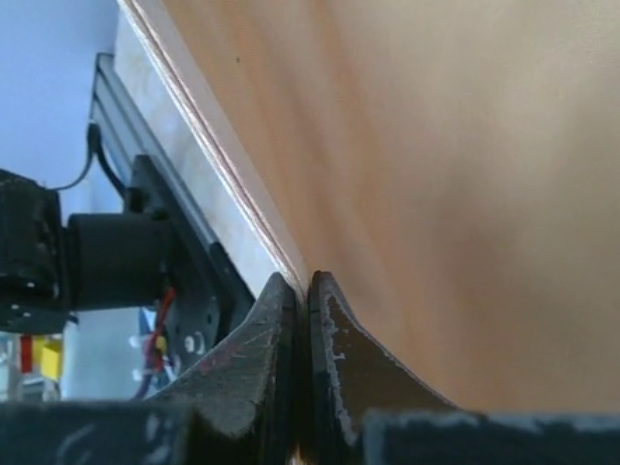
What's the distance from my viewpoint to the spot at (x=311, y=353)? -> 4 inches
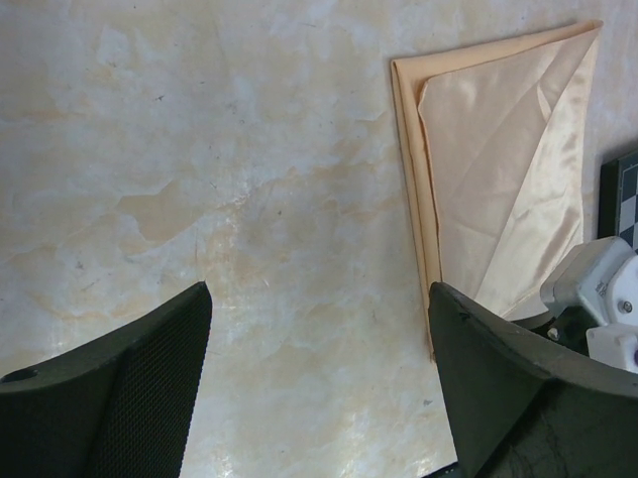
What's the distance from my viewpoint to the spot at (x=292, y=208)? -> 11 inches
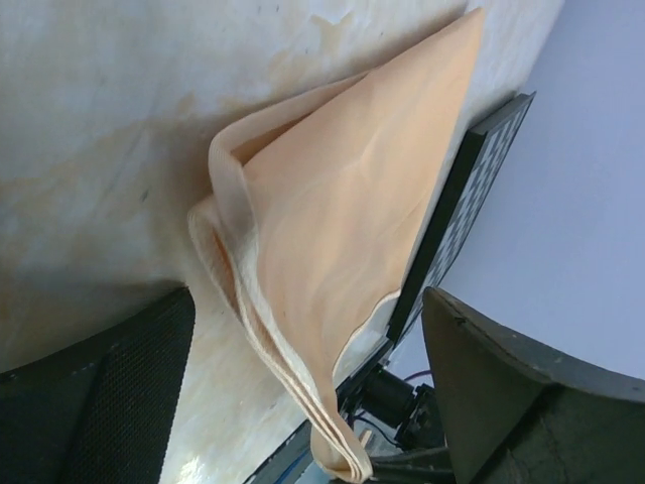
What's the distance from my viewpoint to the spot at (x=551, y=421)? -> 3 inches
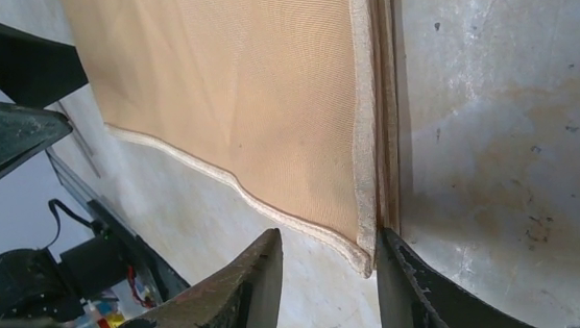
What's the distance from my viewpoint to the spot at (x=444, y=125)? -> 5 inches
